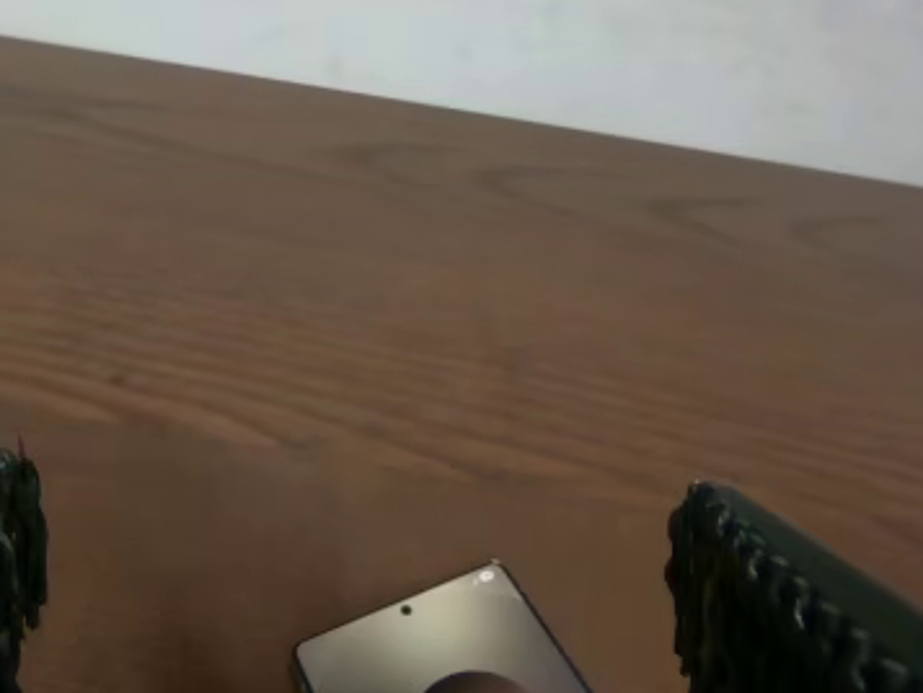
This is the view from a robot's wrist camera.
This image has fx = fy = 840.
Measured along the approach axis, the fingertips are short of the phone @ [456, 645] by 10.1 cm.
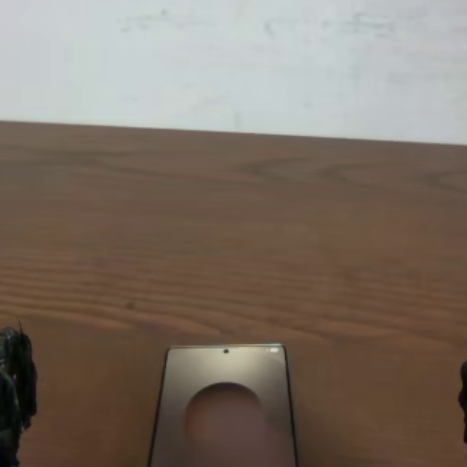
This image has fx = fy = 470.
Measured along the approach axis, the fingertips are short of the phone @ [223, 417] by 11.7 cm.
